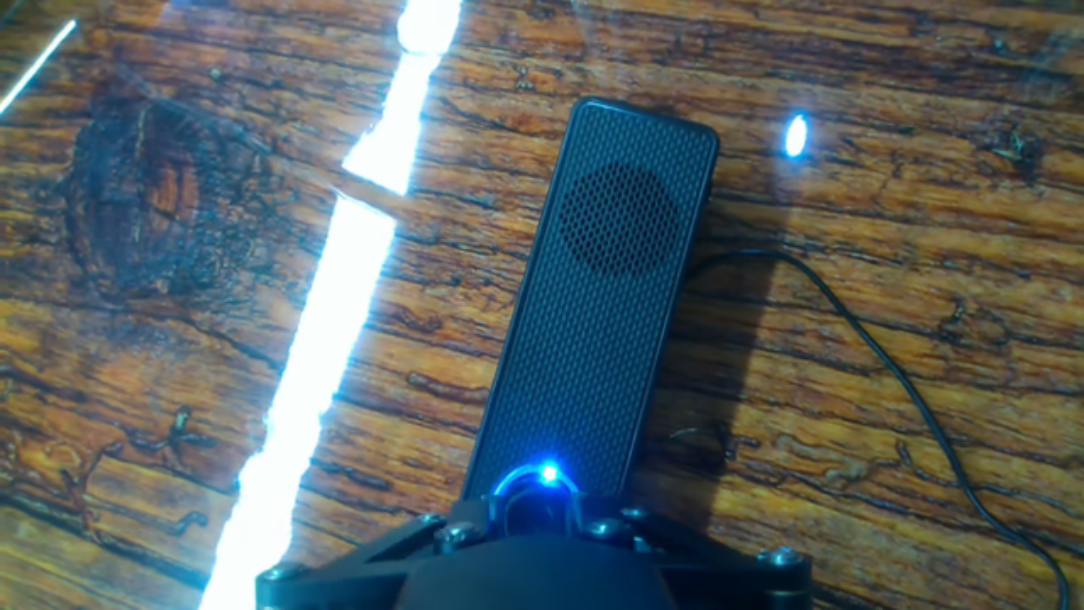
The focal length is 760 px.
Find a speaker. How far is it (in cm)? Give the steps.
Position in the image: (630, 185)
Edge pixels: (549, 471), (650, 112)
Apparent size = sqrt((650 - 549)**2 + (471 - 112)**2) = 373 px
Real size ~ 14.0 cm
Distance = focal length * real size / apparent size = 760 * 14.0 / 373 = 28.5 cm
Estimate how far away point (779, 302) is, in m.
0.332
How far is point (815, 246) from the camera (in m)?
0.332
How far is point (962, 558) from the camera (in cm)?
30.6
